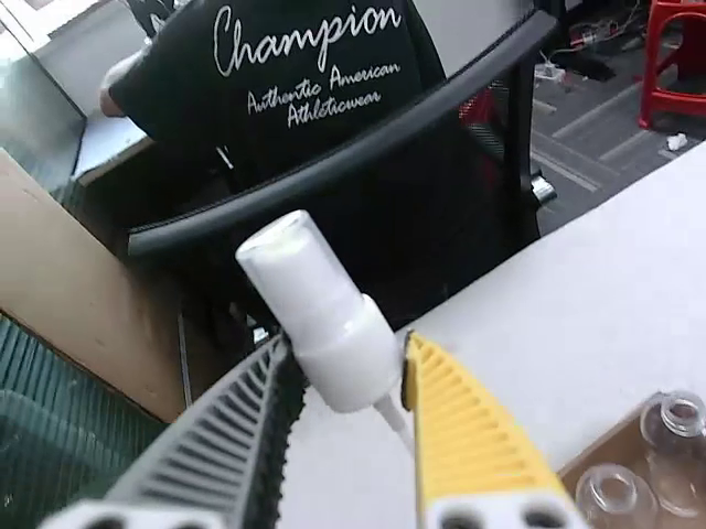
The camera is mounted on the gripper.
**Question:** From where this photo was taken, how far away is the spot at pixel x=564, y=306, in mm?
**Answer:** 458 millimetres.

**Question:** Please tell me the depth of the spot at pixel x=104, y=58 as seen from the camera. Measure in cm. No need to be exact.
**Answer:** 174 centimetres.

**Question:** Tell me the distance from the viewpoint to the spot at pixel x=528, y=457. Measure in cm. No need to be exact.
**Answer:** 9 centimetres.

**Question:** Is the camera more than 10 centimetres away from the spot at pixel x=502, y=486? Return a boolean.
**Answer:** False

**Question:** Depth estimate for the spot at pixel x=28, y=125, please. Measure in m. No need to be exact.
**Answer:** 1.46 metres.

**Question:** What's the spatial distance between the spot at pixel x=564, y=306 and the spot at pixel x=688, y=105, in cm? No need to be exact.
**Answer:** 138 centimetres.

